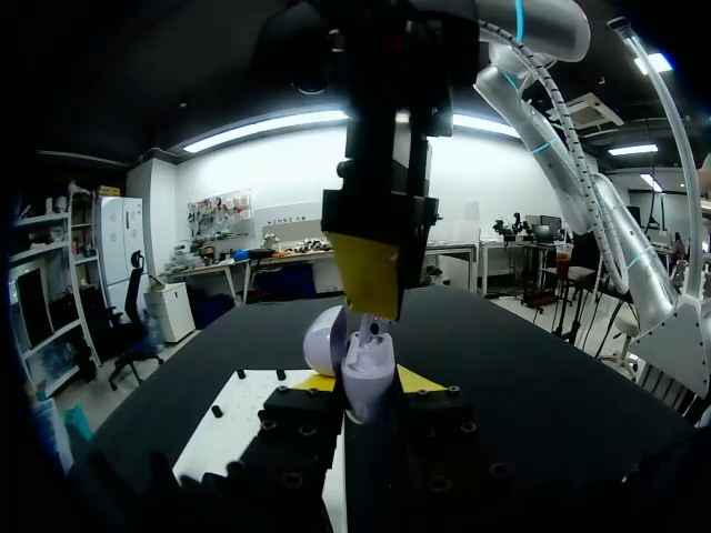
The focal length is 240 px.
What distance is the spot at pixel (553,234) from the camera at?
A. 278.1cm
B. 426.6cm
A
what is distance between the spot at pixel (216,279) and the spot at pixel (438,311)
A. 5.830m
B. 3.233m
B
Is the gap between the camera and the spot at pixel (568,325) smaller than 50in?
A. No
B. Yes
A
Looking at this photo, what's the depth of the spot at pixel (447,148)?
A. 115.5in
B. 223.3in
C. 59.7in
A
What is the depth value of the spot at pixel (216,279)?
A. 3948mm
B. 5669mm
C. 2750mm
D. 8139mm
C
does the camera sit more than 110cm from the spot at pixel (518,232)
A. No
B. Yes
B
